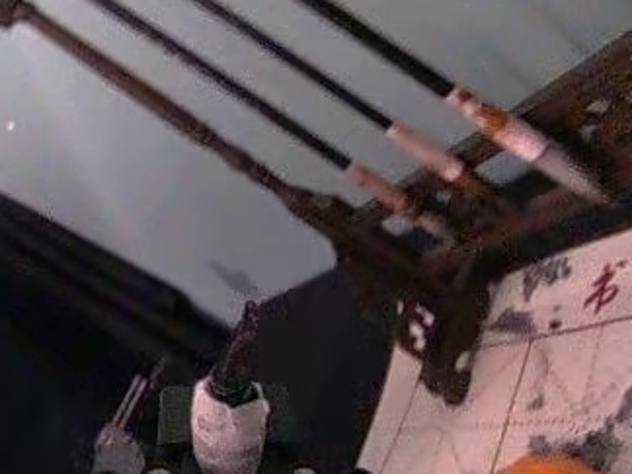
Measured from the camera, the point at (223, 215) is 0.810 metres away.
The camera is separated from the point at (303, 110) by 0.581 metres.
The depth at the point at (34, 244) is 1.005 metres.
From the viewpoint, the point at (330, 424) is farther than the point at (26, 14) by approximately 0.197 metres.
The distance from the camera to the point at (225, 316) is 1.070 metres.
The point at (420, 424) is at a depth of 0.486 metres.
Between the point at (330, 424) and the point at (303, 110), the distance is 0.236 metres.
